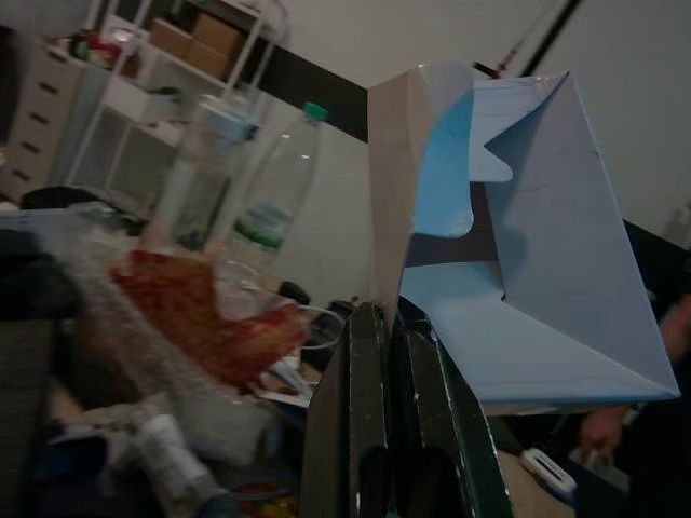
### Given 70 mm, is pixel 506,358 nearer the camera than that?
No.

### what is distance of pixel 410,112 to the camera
97 mm.

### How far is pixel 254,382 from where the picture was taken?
306 mm.

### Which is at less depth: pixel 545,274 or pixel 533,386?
Pixel 533,386.

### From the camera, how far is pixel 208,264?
342 mm.

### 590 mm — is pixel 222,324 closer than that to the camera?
Yes.

